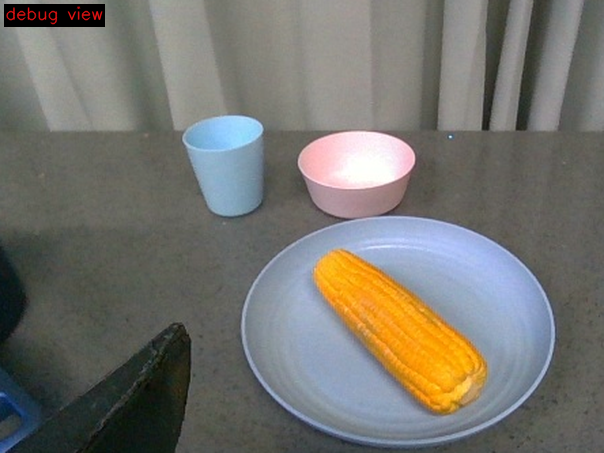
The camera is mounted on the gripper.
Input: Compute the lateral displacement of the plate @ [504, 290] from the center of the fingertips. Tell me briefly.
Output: Estimate: 98 millimeters right.
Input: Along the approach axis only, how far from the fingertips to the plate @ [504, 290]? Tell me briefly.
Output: 264 millimeters ahead.
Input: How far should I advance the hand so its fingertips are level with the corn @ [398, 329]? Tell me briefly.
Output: About 192 millimeters.
